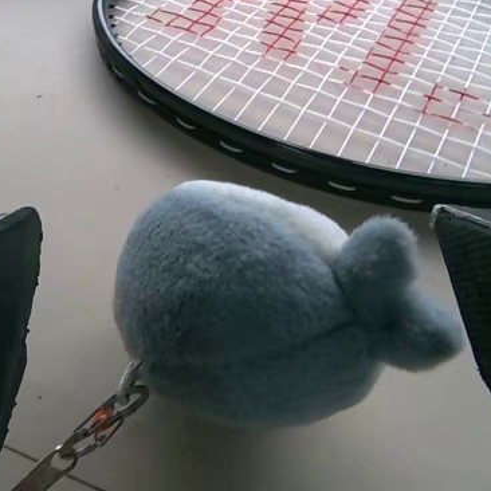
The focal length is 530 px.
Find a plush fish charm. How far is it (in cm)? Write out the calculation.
Position in the image: (263, 315)
Edges: (116, 279), (456, 351)
Size in pixels = sqrt((456 - 116)^2 + (351 - 279)^2) = 348 px
Actual size: about 7.8 cm
Distance = focal length * actual size / size in pixels = 530 * 7.8 / 348 = 11.9 cm
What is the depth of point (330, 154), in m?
0.212
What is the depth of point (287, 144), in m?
0.217
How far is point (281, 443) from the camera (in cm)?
13.8
